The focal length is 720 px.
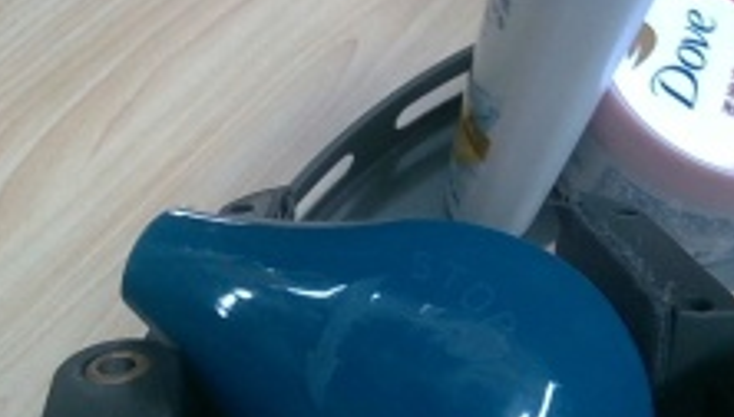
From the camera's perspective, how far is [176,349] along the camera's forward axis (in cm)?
8.1

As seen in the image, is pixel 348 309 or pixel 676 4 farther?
pixel 676 4

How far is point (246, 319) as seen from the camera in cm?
7.7

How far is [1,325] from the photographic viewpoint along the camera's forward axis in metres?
0.254

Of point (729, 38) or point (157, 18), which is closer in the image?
point (729, 38)

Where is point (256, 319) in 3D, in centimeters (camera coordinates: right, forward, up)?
(-1.2, 7.7, -1.2)

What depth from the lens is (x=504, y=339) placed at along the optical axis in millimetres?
72

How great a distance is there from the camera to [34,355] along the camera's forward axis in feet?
0.817

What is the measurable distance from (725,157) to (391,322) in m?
0.162

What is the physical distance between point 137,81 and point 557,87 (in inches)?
7.40

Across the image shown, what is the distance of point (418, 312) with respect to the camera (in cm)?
7.4

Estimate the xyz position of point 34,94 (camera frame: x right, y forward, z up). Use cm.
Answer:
(-13.7, 29.5, 4.7)

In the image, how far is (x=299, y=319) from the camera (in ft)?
0.249

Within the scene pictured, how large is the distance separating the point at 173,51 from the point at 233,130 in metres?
0.048

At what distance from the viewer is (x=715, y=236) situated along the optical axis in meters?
0.232

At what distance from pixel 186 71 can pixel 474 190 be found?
0.448ft

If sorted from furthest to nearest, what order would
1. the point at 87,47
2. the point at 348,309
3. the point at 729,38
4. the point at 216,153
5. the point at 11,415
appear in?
the point at 87,47
the point at 216,153
the point at 11,415
the point at 729,38
the point at 348,309

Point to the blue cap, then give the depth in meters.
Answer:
[405,402], 0.070 meters
